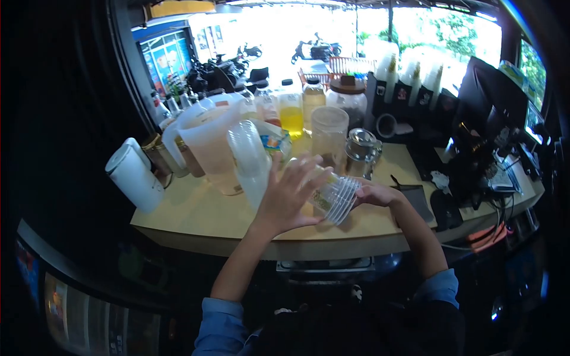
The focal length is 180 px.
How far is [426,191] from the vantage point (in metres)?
0.469

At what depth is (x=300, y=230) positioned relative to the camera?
454 mm

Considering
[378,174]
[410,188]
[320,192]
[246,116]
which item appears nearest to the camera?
[320,192]

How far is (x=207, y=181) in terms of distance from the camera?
0.586 m

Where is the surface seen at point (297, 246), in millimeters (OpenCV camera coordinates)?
(24, 178, 500)

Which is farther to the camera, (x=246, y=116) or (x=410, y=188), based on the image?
(x=246, y=116)

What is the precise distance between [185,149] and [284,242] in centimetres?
41.1

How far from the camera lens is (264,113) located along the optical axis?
2.184ft

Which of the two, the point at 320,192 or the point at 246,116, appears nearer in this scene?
the point at 320,192

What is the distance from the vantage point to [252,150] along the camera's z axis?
364 mm

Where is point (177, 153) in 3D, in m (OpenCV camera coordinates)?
(-0.294, -0.079, 0.412)

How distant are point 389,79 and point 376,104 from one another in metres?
0.109

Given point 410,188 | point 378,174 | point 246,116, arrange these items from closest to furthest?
point 410,188, point 378,174, point 246,116

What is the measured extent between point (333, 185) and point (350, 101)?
50.2cm

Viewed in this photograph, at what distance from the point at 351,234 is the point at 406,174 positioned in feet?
0.997

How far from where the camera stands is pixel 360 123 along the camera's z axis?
1.968 feet

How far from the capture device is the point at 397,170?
0.548 meters

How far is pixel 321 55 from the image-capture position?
5.399 metres

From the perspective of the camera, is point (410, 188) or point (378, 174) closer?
point (410, 188)

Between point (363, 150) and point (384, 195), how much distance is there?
8.35 inches

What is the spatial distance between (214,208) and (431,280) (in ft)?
1.850

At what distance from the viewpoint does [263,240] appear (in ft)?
0.982

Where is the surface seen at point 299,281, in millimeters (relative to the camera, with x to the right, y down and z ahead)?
(77, 698, 1164)
